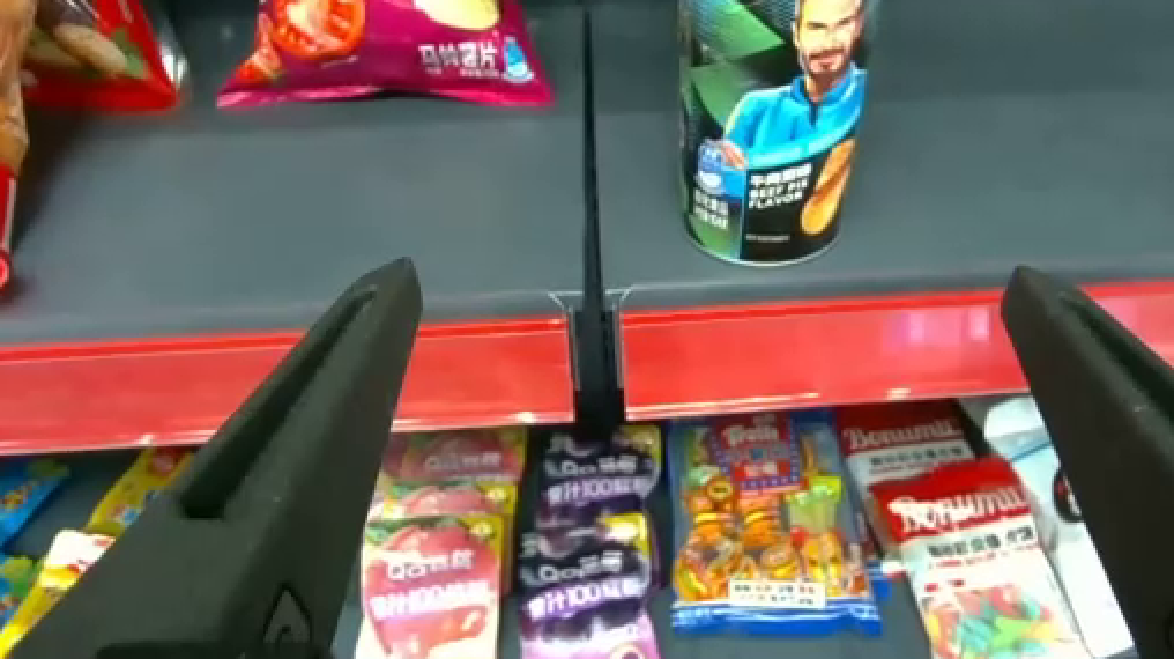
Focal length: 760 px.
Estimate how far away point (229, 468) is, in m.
0.08
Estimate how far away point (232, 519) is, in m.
0.08
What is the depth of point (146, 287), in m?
0.28
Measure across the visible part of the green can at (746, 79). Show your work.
Real size ≈ 5.9 cm
Endpoints: (682, 79), (865, 79)
Size in pixels = 865 - 682 = 183 px
